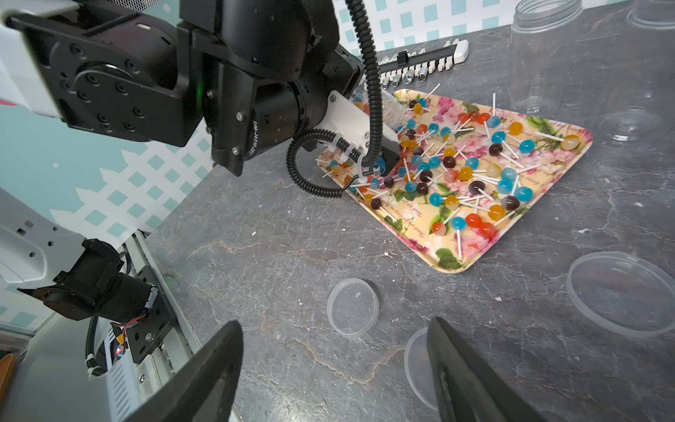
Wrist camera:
Does the lid near (x=352, y=299) appear on the left or right relative to the tool tip?

right

Looking at the image, how far left or right of the fingertips is the flowered tray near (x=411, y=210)?

9.7 cm right

Along the gripper's pointing direction, would the lid near (x=352, y=299) lie beyond a 17 cm advance? (Y/N)

N

The flowered tray: still ahead of the fingertips after they advance 40 cm in the direction they face? (Y/N)

N

